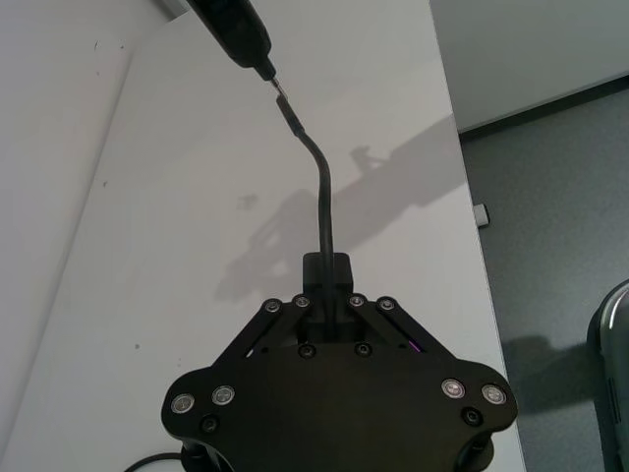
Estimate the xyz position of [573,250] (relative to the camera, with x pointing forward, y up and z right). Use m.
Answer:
(0.850, -0.028, 0.577)

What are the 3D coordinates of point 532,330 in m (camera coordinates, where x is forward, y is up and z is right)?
(0.801, -0.195, 0.457)

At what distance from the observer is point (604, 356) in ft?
2.383

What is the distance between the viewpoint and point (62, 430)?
1.158 ft

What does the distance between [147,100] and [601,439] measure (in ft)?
3.139

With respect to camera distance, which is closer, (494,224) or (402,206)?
(402,206)

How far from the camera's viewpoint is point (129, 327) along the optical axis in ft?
1.254

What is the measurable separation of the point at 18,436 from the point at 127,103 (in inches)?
19.14

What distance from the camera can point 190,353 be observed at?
336 mm

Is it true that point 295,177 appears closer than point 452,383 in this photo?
No

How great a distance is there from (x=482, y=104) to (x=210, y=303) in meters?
0.926

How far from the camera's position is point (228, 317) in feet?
1.100

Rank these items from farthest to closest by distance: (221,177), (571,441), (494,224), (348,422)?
(494,224), (571,441), (221,177), (348,422)

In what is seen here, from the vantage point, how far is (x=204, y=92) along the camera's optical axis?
527 mm

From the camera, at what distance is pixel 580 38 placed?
33.75 inches

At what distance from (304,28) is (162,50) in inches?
12.67

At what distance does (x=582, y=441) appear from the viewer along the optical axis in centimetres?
68.2

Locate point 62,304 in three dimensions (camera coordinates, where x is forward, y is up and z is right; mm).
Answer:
(443, -77, -290)

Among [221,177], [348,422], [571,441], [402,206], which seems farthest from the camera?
[571,441]

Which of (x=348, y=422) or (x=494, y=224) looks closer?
(x=348, y=422)

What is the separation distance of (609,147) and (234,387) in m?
1.151

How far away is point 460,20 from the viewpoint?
0.811m

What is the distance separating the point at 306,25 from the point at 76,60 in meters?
0.376
